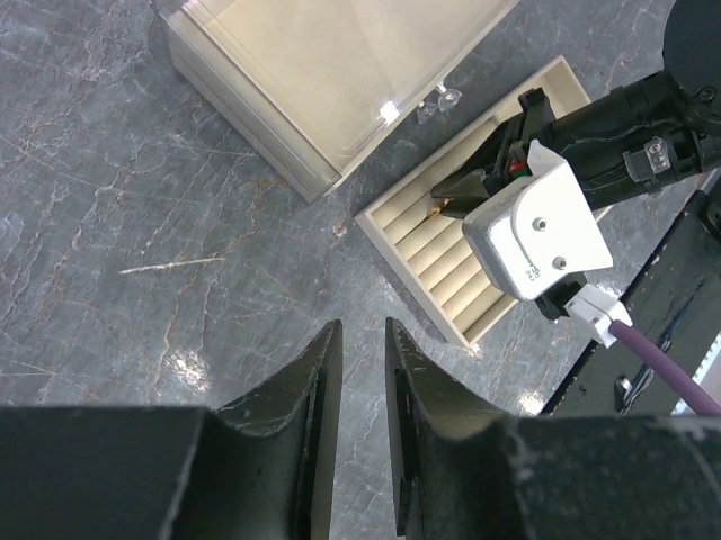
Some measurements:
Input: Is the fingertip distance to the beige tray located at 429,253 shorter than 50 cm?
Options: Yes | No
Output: Yes
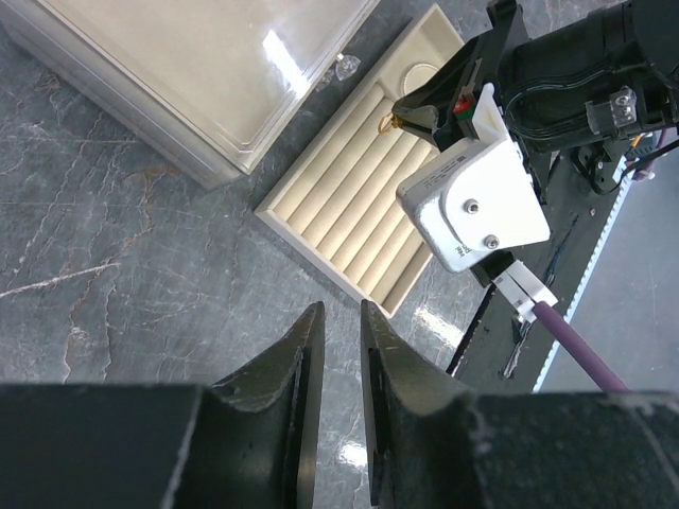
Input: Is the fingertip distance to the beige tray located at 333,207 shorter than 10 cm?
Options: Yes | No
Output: No
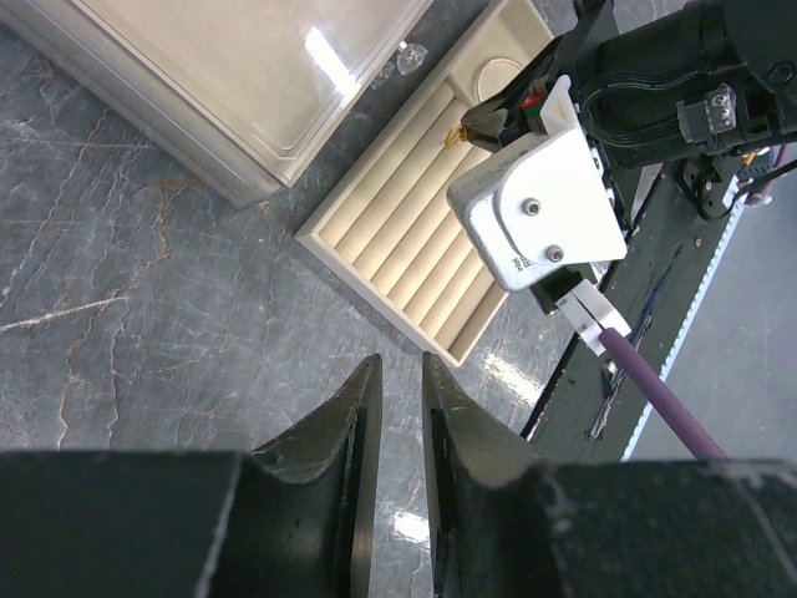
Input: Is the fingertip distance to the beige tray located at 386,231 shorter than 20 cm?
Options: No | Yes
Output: Yes
